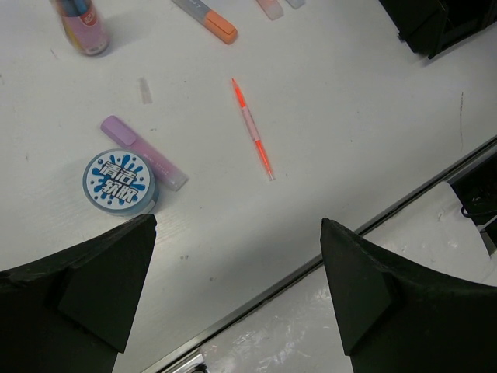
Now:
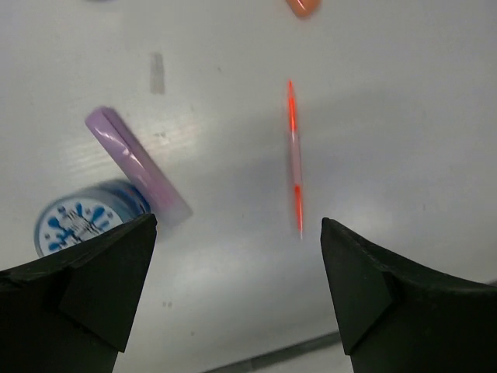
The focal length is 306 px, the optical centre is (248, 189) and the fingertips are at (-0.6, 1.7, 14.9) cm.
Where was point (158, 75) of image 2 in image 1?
[145, 91]
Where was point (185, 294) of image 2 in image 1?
[197, 245]
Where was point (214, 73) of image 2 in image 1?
[182, 84]
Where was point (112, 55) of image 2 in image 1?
[112, 85]
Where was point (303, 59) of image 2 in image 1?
[237, 66]
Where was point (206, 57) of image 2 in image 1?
[175, 76]
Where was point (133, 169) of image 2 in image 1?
[139, 151]
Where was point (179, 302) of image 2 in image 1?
[194, 253]
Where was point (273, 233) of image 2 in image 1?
[251, 180]
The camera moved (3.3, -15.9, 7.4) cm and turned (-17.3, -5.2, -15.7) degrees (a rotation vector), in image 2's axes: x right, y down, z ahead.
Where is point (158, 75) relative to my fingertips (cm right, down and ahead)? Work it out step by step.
Match in image 1: (145, 91)
Lens distortion: small
Corrected for the turn = (145, 91) rotated by (17.3, 5.2, 15.7) degrees = (208, -47)
Shift in y = -47 - 75 = -122 px
Pixels from centre = -47 - 189 = -236 px
Depth = (focal length * move down - pixels from centre * move ahead) / shift = (306 * (-15.9) - (-236) * 7.4) / (-122) = (-4865.4 - (-1746.4)) / (-122) = -3119 / (-122) = 25.6 cm
Right of the camera = (x - centre x) * depth / focal length = (158 - 248) * 25.6 / 306 = -7.5 cm
Down from the camera = (y - centre y) * depth / focal length = (75 - 189) * 25.6 / 306 = -9.5 cm
Offset = (right, down, depth) - fingertips = (-7.5, -9.5, 25.6) - (-0.6, 1.7, 14.9) = (-6.9, -11.2, 10.7) cm
Between the fingers? no
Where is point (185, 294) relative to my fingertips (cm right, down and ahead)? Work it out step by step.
Match in image 1: (197, 245)
Lens distortion: small
Corrected for the turn = (197, 245) rotated by (17.3, 5.2, 15.7) degrees = (225, 141)
Shift in y = 141 - 294 = -153 px
Pixels from centre = 141 - 189 = -48 px
Depth = (focal length * move down - pixels from centre * move ahead) / shift = (306 * (-15.9) - (-48) * 7.4) / (-153) = (-4865.4 - (-355.2)) / (-153) = -4510.2 / (-153) = 29.5 cm
Right of the camera = (x - centre x) * depth / focal length = (185 - 248) * 29.5 / 306 = -6.1 cm
Down from the camera = (y - centre y) * depth / focal length = (294 - 189) * 29.5 / 306 = 10.1 cm
Offset = (right, down, depth) - fingertips = (-6.1, 10.1, 29.5) - (-0.6, 1.7, 14.9) = (-5.5, 8.4, 14.6) cm
Between the fingers? no
